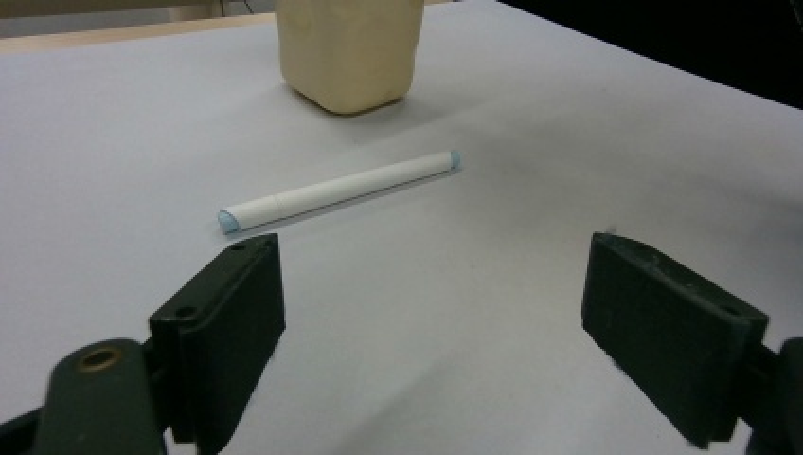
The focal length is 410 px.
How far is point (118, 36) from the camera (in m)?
0.403
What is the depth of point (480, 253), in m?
0.213
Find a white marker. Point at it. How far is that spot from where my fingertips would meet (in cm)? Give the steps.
Where the fingertips would meet: pixel (436, 255), depth ~ 11.4 cm
White marker: pixel (279, 205), depth ~ 20.6 cm
Forward = object depth - fingertip depth = 20.6 - 11.4 = 9.2 cm
Right of the fingertips ~ -7.1 cm
Down from the fingertips ~ -1.9 cm
Distance = sqrt(forward**2 + right**2 + down**2) = sqrt(9.2**2 + (-7.1)**2 + (-1.9)**2) = 11.8 cm
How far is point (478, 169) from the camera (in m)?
0.272
